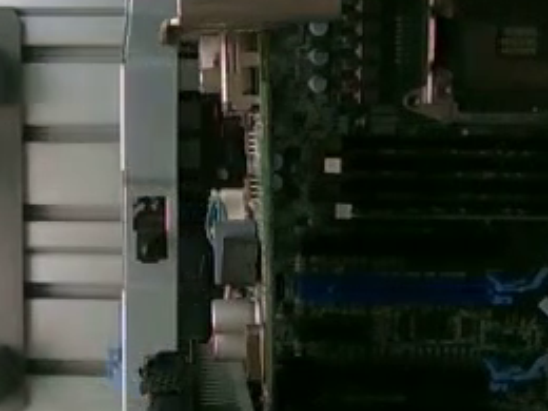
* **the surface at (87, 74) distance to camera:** 0.40 m
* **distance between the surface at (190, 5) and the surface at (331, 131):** 0.27 m
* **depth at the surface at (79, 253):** 0.41 m
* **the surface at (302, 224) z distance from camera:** 0.40 m
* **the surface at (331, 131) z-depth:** 0.39 m
